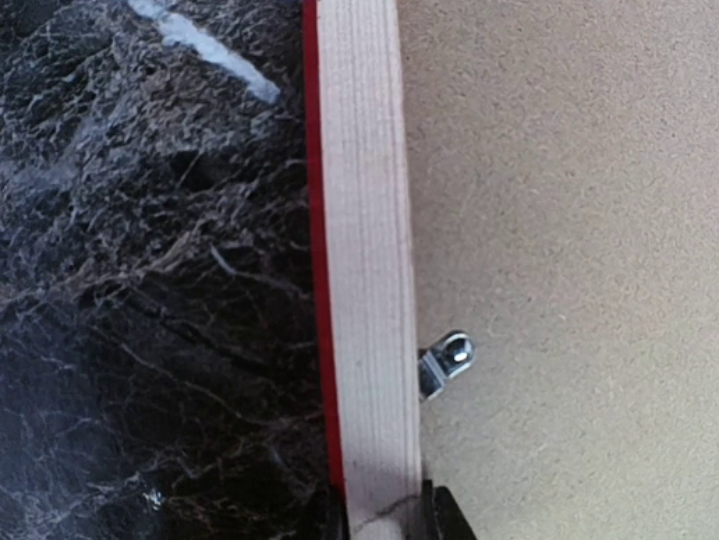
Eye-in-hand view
**Question:** camera to pixel x=438, y=253 distance pls
(in mm)
**Answer:** 102 millimeters

**Question:** distance from camera to pixel x=669, y=25 (mm)?
**Answer:** 109 millimeters

**Question:** Along the viewing direction, how far away is pixel x=151, y=373 (mm)?
**Answer:** 93 millimeters

**Question:** what is distance of pixel x=36, y=359 to the camera
(in mm)
**Answer:** 87 millimeters

